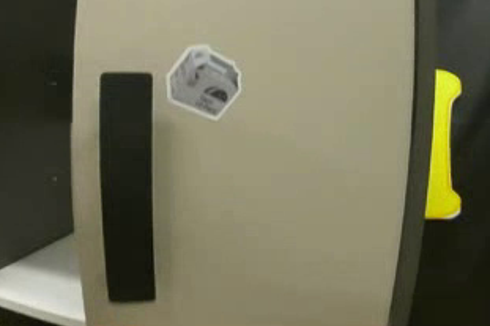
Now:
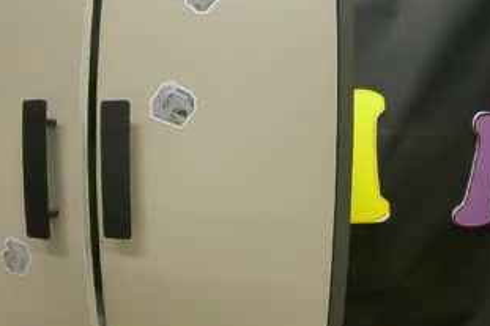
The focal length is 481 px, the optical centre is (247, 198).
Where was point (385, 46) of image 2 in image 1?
[463, 23]
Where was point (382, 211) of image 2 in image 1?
[453, 207]
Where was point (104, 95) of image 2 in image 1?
[127, 66]
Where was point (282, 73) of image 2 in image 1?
[350, 47]
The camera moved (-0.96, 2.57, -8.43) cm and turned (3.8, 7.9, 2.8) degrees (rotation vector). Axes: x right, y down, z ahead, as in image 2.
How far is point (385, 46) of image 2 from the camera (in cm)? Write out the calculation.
In image 1: (463, 23)
Lens distortion: too large to triangulate
Depth by eye ≈ 102.4 cm
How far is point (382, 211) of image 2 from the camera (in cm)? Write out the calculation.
In image 1: (453, 207)
Lens distortion: too large to triangulate
Depth by eye ≈ 105.4 cm
